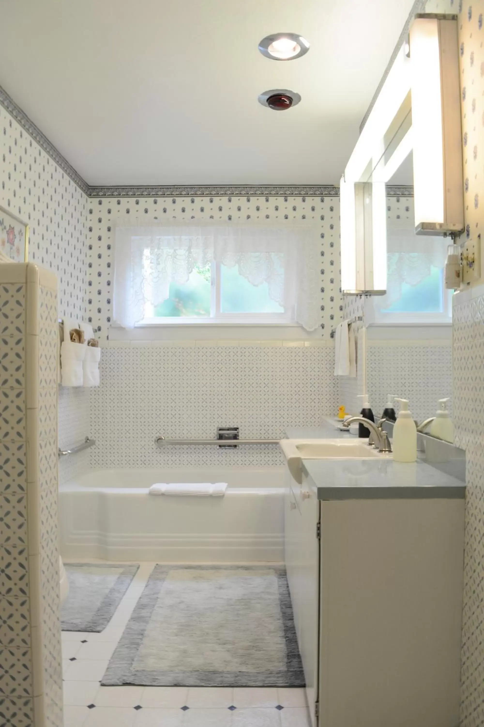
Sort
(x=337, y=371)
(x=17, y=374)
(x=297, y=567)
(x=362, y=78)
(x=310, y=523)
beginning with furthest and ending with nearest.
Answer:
(x=337, y=371), (x=362, y=78), (x=297, y=567), (x=310, y=523), (x=17, y=374)

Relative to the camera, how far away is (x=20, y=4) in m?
2.03

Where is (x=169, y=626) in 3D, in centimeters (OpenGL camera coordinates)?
(-32, -115, -240)

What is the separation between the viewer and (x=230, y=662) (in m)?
2.12

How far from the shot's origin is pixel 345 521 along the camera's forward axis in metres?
1.50

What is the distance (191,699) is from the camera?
75.0 inches

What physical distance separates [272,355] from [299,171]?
50.8 inches

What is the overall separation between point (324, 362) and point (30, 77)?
253cm

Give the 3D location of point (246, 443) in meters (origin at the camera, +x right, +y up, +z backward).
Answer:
(0.03, -0.57, -3.92)

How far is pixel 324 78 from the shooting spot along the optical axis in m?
2.54

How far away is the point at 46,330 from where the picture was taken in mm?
1397

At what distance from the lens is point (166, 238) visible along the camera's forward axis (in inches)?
158

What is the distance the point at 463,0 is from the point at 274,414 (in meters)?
2.83

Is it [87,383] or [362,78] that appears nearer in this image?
[362,78]

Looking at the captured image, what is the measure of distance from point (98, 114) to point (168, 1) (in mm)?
1004

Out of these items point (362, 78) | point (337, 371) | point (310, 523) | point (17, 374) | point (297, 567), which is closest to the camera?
point (17, 374)

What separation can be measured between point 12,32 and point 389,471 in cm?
223

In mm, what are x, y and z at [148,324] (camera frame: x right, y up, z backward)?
(-692, 287, -4043)

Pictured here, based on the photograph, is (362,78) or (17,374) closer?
(17,374)

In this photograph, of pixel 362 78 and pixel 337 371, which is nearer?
pixel 362 78

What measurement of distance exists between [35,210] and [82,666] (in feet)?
7.66

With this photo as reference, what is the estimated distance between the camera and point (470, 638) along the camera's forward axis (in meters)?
1.47

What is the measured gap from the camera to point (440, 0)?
70.5 inches
